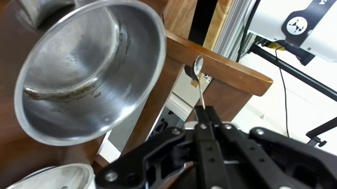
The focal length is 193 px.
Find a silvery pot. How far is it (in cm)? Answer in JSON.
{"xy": [136, 81], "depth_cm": 25.4}
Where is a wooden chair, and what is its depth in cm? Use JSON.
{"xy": [218, 67], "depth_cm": 32.3}
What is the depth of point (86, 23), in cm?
21.1
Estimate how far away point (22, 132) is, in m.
0.24
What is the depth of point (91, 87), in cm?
25.8
